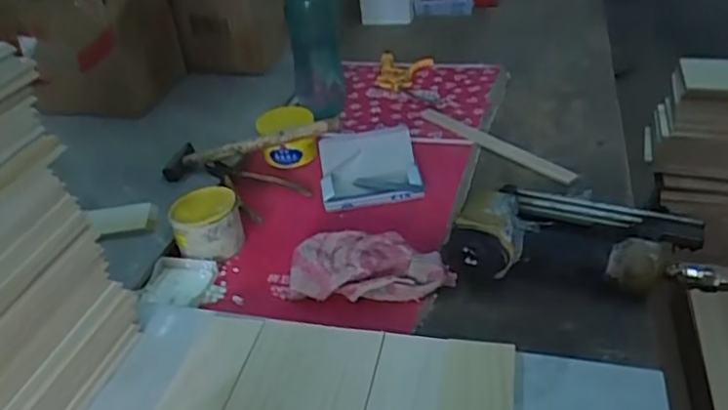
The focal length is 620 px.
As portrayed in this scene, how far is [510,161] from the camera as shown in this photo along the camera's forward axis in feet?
2.788

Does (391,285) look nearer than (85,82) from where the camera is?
Yes

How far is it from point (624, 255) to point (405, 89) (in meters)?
0.592

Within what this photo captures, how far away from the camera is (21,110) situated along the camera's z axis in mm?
471

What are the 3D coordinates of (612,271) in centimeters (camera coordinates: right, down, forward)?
(23.3, 6.3, 58.4)

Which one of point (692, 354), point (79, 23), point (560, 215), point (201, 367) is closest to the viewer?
point (201, 367)

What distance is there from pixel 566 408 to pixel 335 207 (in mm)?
391

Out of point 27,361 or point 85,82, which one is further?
point 85,82

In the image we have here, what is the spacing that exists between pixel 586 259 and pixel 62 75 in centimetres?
89.1

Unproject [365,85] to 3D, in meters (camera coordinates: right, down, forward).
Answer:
(0.003, -0.224, 1.169)

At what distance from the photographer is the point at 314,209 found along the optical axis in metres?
0.802

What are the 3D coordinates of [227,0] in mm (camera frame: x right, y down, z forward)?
(-254, -382, 1164)

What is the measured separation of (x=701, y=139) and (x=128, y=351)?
0.784 m

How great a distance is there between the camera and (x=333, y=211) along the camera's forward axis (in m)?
0.790

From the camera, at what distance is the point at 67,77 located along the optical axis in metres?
1.050

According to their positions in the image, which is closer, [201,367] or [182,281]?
[201,367]

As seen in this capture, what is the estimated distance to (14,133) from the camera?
1.537ft

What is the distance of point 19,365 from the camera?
482 millimetres

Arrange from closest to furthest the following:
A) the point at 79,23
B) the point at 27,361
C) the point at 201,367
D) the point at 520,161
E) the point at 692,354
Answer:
1. the point at 27,361
2. the point at 201,367
3. the point at 692,354
4. the point at 520,161
5. the point at 79,23

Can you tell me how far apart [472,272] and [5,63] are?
0.437 meters

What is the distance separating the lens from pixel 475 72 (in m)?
1.145

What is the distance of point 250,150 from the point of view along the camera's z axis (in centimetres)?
85.1

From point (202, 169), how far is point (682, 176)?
68.3 centimetres
